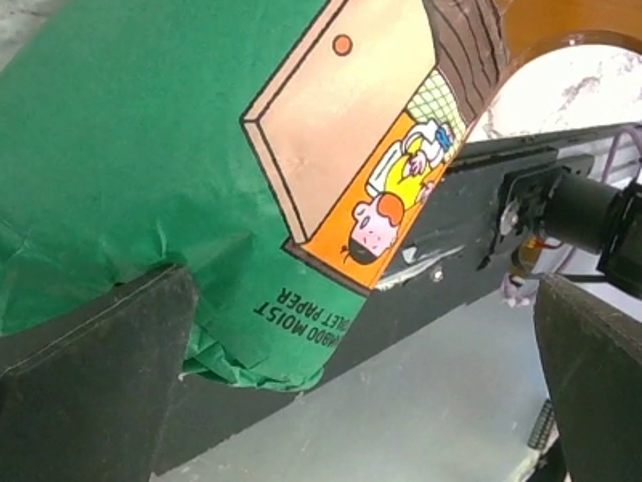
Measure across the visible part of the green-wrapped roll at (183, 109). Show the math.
True span ≈ 10.5 cm
Edge pixels: (45, 24), (400, 244)
Apparent span = √((400 − 45)² + (244 − 24)²) = 418 px
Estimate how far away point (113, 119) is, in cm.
13.9
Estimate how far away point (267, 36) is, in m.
0.139
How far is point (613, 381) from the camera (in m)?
0.097
